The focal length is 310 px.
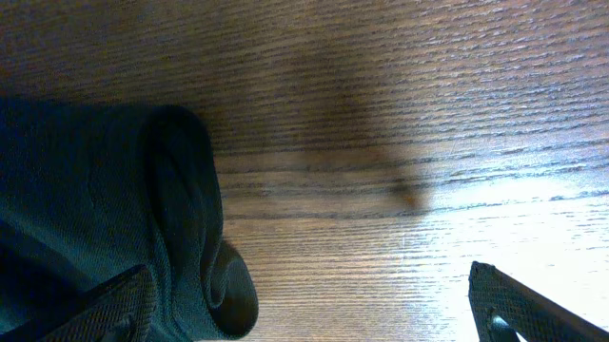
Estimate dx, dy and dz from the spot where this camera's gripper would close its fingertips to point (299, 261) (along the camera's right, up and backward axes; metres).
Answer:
(-0.001, -0.005, -0.040)

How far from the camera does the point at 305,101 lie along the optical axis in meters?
0.115

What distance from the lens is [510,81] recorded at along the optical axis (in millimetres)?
102

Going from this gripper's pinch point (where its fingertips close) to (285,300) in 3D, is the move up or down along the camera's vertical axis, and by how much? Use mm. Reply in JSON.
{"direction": "down", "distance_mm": 25}

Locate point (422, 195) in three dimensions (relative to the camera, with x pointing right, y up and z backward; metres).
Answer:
(0.046, -0.010, -0.117)

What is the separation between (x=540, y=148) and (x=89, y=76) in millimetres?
174

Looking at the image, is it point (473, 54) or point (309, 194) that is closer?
point (473, 54)

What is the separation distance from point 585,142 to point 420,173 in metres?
0.055

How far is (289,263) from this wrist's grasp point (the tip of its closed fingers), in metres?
0.041

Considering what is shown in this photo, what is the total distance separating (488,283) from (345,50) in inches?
3.33

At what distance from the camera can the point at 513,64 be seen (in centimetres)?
10.0

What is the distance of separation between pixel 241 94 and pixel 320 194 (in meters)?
0.050

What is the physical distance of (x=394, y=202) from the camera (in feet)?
0.394

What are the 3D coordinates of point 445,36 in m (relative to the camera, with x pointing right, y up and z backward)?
(0.048, 0.044, -0.101)

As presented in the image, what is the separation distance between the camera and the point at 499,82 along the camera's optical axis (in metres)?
0.103

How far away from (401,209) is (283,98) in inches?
2.46

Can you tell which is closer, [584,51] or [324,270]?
[584,51]

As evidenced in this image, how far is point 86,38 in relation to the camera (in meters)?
0.122

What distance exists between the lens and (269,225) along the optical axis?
5.19 inches

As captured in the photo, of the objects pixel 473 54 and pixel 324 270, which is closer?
pixel 473 54

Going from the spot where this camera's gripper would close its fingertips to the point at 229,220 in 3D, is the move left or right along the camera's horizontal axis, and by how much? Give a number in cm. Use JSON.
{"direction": "left", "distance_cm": 3.1}

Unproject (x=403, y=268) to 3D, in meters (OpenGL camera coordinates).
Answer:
(0.042, -0.041, -0.127)

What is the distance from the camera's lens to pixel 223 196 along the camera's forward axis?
13.1cm

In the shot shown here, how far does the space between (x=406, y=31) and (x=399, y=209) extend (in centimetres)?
6.4

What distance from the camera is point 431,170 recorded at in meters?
0.114
